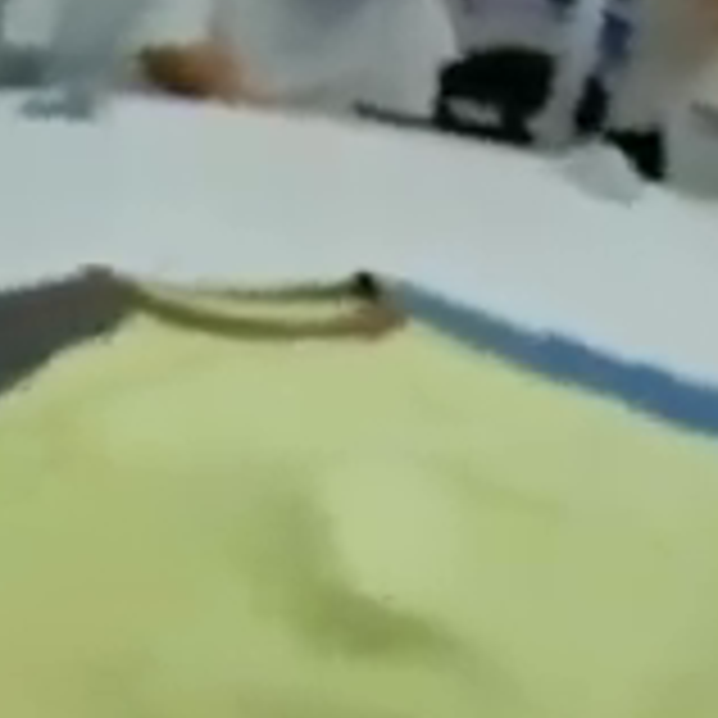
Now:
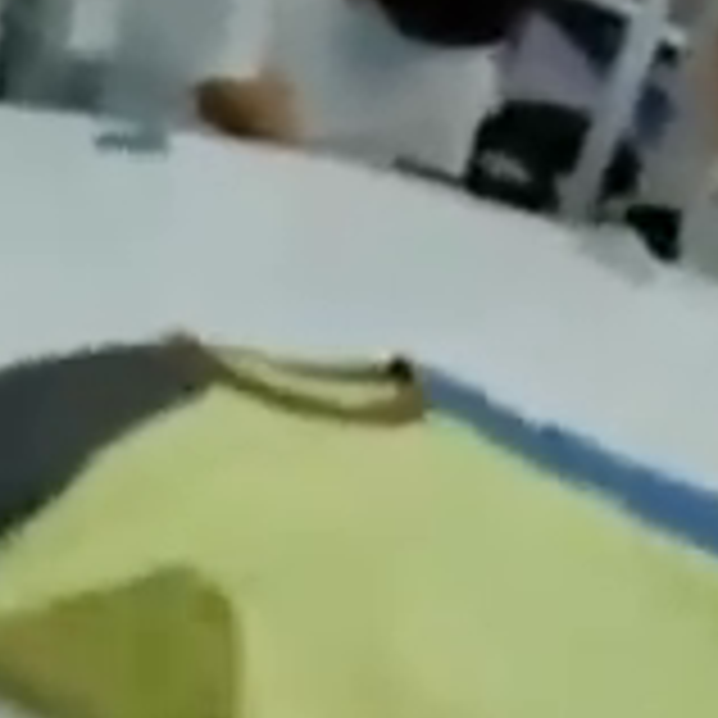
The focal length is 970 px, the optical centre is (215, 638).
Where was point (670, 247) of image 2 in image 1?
[654, 168]
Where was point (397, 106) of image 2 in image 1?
[349, 53]
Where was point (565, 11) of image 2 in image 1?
out of view
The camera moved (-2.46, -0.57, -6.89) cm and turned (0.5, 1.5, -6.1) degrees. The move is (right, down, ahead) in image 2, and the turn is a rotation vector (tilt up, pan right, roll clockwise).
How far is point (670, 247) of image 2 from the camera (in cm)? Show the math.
In image 1: (654, 168)
Lens distortion: too large to triangulate
Depth: about 136.4 cm
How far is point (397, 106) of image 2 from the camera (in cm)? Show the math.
In image 1: (349, 53)
Lens distortion: too large to triangulate
Depth: about 128.2 cm
